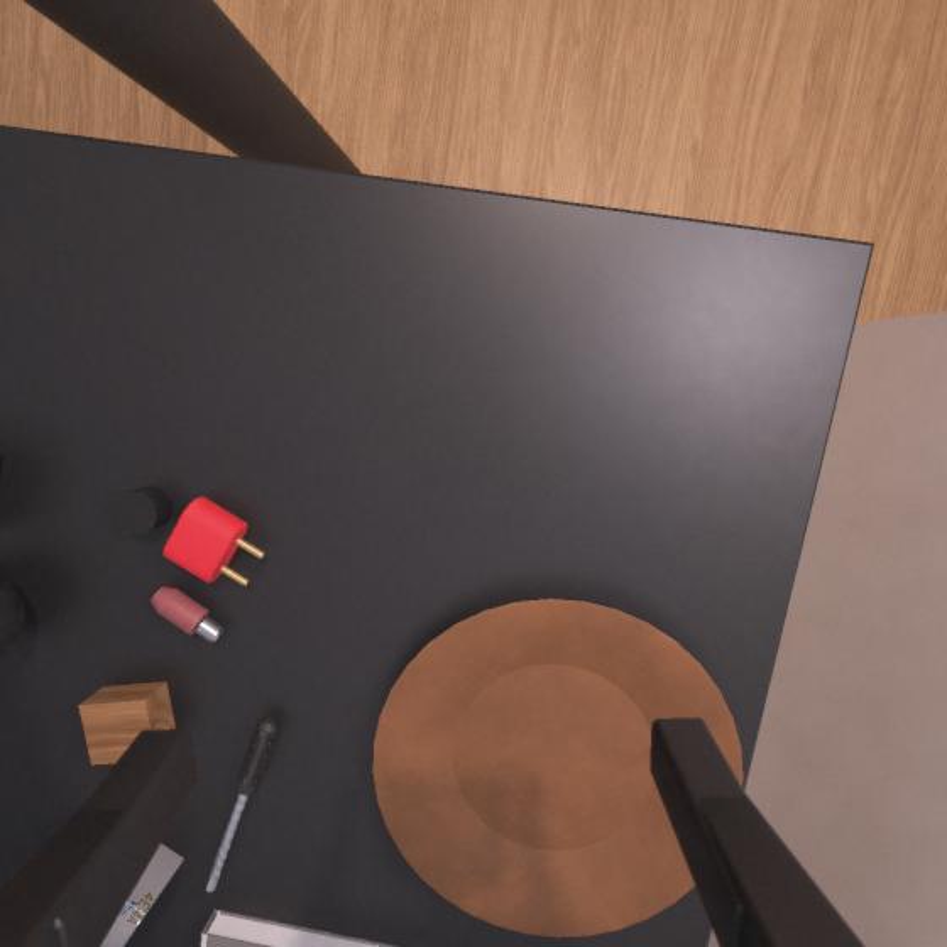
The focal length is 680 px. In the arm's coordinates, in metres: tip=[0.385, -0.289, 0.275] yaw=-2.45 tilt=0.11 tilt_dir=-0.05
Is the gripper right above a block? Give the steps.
Block: at (124, 717)
Where the gripper would land: (495, 486)
Gap right in the image ≈ -0.215 m
Gap up in the image ≈ -0.128 m
Image right, in the arm's axes = (cos(yaw), sin(yaw)) = (cos(-2.45), sin(-2.45)) = (-0.770, -0.638)
Image up, in the arm's axes = (-sin(yaw), cos(yaw)) = (0.638, -0.770)
Move = gap right × image right + gap up × image up = -0.215 × (-0.770, -0.638) + (-0.128) × (0.638, -0.770) = (0.084, 0.236) m
New position = tip + move = (0.385, -0.289) + (0.084, 0.236) = (0.469, -0.053) m
Distance to move = √(0.084² + 0.236²) = 0.251 m
Lined up (within 0.02 m)? 0.251 ≥ 0.02, so no
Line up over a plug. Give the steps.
Plug: at (208, 541)
Where the gripper would land: (495, 486)
Gap right in the image ≈ -0.156 m
Gap up in the image ≈ -0.025 m
Image right, in the arm's axes = (cos(yaw), sin(yaw)) = (cos(-2.45), sin(-2.45)) = (-0.770, -0.638)
Image up, in the arm's axes = (-sin(yaw), cos(yaw)) = (0.638, -0.770)
Move = gap right × image right + gap up × image up = -0.156 × (-0.770, -0.638) + (-0.025) × (0.638, -0.770) = (0.104, 0.119) m
New position = tip + move = (0.385, -0.289) + (0.104, 0.119) = (0.489, -0.170) m
Distance to move = √(0.104² + 0.119²) = 0.158 m
Lined up before the move (within 0.02 m)? 0.158 ≥ 0.02, so no
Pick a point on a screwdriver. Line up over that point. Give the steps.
Screwdriver: at (246, 787)
Where the gripper would land: (495, 486)
Gap right in the image ≈ -0.152 m
Gap up in the image ≈ -0.177 m
Image right, in the arm's axes = (cos(yaw), sin(yaw)) = (cos(-2.45), sin(-2.45)) = (-0.770, -0.638)
Image up, in the arm's axes = (-sin(yaw), cos(yaw)) = (0.638, -0.770)
Move = gap right × image right + gap up × image up = -0.152 × (-0.770, -0.638) + (-0.177) × (0.638, -0.770) = (0.004, 0.233) m
New position = tip + move = (0.385, -0.289) + (0.004, 0.233) = (0.389, -0.056) m
Distance to move = √(0.004² + 0.233²) = 0.233 m
Lined up before the move (within 0.02 m)? 0.233 ≥ 0.02, so no
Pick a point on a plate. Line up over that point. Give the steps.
Plate: at (541, 765)
Where the gripper would land: (495, 486)
Gap right in the image ≈ 0.024 m
Gap up in the image ≈ -0.164 m
Image right, in the arm's axes = (cos(yaw), sin(yaw)) = (cos(-2.45), sin(-2.45)) = (-0.770, -0.638)
Image up, in the arm's axes = (-sin(yaw), cos(yaw)) = (0.638, -0.770)
Move = gap right × image right + gap up × image up = 0.024 × (-0.770, -0.638) + (-0.164) × (0.638, -0.770) = (-0.123, 0.111) m
New position = tip + move = (0.385, -0.289) + (-0.123, 0.111) = (0.262, -0.178) m
Distance to move = √((-0.123)² + 0.111²) = 0.166 m
Lined up before the move (within 0.02 m)? 0.166 ≥ 0.02, so no
